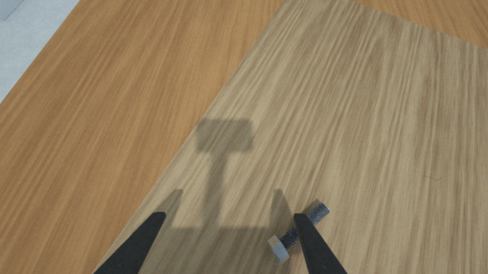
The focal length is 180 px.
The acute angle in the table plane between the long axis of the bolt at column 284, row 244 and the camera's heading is 51 deg.
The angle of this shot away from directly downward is 19 deg.
